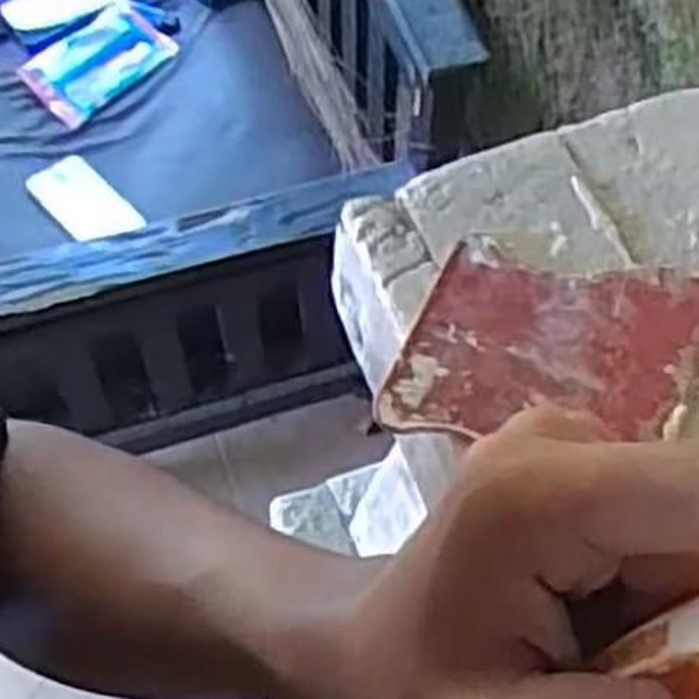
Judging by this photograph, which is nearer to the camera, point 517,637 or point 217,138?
point 517,637

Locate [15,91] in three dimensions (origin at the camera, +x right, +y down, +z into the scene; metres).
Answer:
(-0.415, -0.319, 1.442)

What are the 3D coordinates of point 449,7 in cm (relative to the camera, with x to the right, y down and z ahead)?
(9.8, -33.2, 110.0)

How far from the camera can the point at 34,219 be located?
1376 mm

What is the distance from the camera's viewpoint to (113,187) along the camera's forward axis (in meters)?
1.404

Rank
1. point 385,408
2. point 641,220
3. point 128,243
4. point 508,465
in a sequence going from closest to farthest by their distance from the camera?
point 508,465 < point 385,408 < point 641,220 < point 128,243

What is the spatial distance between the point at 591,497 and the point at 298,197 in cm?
103.3

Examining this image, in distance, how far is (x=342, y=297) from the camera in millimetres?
494

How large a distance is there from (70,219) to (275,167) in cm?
26.0

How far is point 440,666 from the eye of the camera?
20.7cm

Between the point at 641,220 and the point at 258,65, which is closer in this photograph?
the point at 641,220

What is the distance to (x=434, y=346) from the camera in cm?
41.5

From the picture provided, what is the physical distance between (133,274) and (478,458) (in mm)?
1014

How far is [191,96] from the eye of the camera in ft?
4.719

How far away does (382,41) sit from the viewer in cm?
119.9

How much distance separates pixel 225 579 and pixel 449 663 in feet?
0.374

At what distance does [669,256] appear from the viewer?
43.3cm

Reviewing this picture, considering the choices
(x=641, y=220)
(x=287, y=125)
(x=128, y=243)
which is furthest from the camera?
(x=287, y=125)

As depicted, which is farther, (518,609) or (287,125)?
(287,125)

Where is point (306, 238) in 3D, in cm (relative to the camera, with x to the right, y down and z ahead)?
(-4.5, -11.6, 117.8)

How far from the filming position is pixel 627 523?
0.189 metres

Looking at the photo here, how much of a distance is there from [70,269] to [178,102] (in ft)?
1.128
